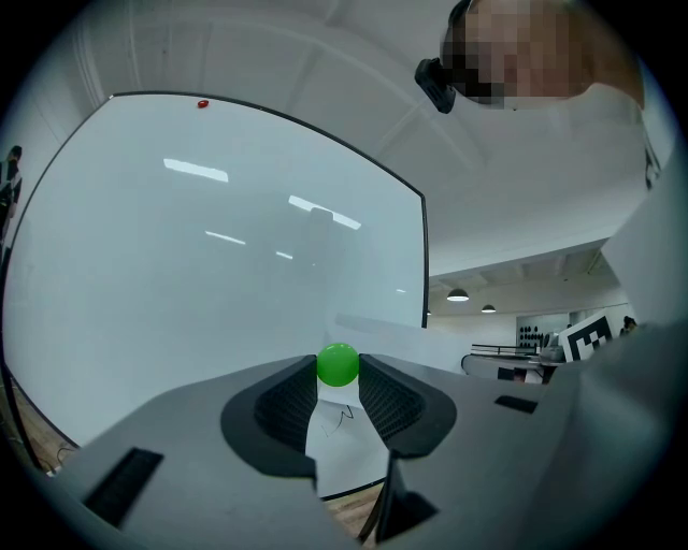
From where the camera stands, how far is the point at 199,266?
0.631 ft

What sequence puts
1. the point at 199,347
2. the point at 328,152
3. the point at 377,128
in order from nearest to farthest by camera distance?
1. the point at 199,347
2. the point at 328,152
3. the point at 377,128

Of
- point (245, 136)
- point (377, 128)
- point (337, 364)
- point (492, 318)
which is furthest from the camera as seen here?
point (492, 318)

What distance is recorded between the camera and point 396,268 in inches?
14.80

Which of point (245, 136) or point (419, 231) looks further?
point (419, 231)

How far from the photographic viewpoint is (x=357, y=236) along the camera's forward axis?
1.105ft

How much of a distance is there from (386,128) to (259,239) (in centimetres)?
258.0

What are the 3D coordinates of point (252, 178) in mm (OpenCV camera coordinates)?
(-169, -177, 250)

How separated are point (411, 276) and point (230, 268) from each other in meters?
0.388

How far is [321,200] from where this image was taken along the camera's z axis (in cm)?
31.2

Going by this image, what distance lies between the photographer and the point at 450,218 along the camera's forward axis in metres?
2.520

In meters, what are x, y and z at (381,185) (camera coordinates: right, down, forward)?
(0.103, -0.250, 0.411)

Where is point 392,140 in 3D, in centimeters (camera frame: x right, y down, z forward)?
(70.9, -195.6, 189.7)

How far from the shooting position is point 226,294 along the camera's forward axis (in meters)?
0.206

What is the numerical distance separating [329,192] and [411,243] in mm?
253

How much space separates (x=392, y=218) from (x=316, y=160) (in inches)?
9.34

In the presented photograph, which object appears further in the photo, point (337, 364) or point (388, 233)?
point (388, 233)

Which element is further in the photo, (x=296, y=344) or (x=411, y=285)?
(x=411, y=285)

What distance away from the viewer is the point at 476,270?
2.028m

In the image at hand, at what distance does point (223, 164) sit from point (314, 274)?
273 millimetres

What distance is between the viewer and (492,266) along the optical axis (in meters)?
1.830

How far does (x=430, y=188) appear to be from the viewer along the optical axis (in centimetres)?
259.9

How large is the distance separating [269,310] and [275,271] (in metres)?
0.063
